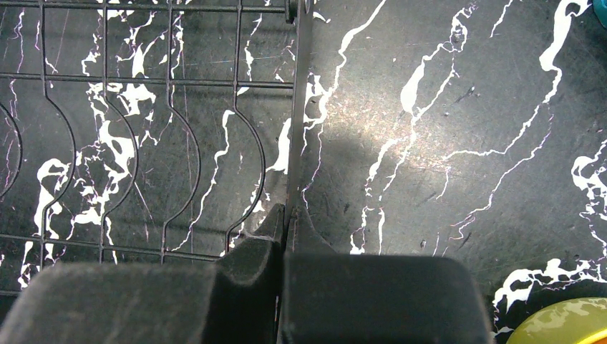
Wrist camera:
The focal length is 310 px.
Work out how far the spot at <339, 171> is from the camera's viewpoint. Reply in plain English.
0.177 metres, roughly.
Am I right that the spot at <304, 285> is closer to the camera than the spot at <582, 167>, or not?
yes
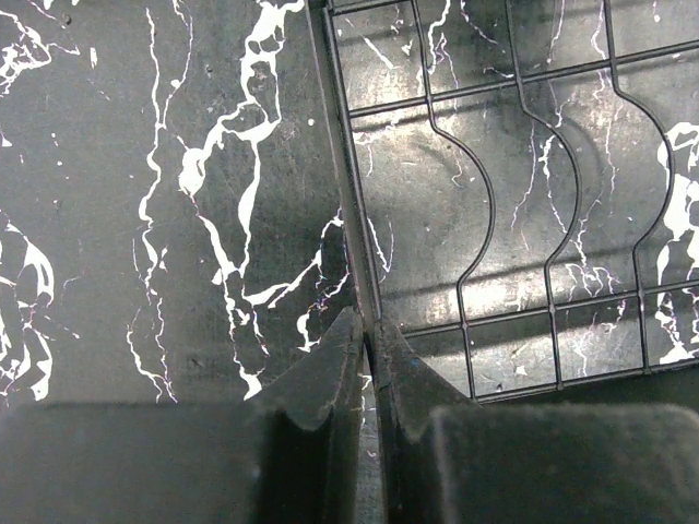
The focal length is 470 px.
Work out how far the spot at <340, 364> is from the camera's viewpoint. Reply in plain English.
0.099 metres, roughly.
